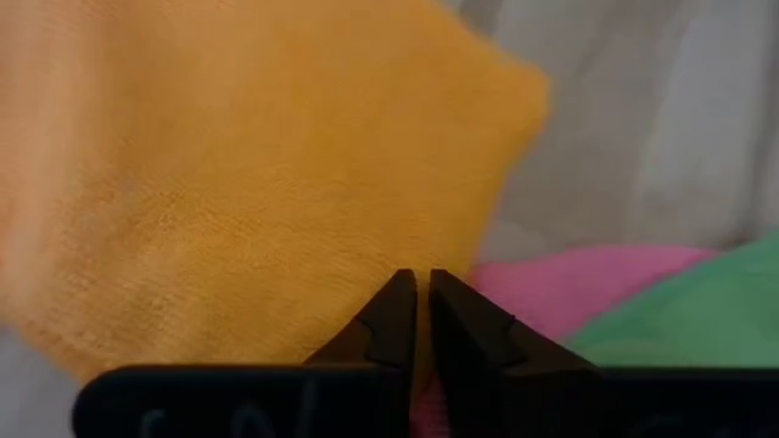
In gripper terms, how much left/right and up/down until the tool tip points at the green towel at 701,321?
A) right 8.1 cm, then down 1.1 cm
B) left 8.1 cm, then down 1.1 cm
A
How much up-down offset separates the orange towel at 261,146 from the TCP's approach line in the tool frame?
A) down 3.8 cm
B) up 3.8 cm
B
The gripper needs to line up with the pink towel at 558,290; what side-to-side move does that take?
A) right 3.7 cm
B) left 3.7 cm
A
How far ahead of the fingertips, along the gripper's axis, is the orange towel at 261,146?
1.4 cm
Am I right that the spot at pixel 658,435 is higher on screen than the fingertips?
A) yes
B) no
B
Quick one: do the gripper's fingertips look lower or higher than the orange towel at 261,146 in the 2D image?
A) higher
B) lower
B
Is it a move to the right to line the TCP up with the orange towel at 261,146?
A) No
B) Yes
A
